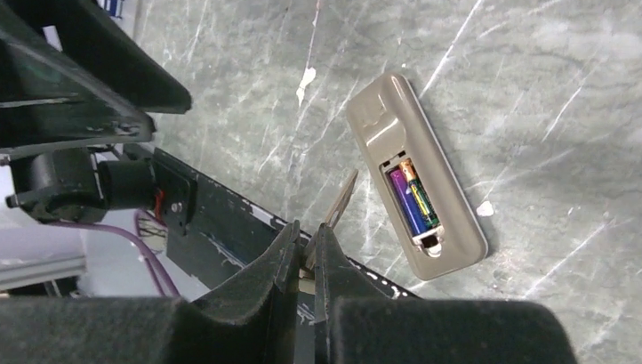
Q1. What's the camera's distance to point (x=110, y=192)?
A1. Approximately 44.9 cm

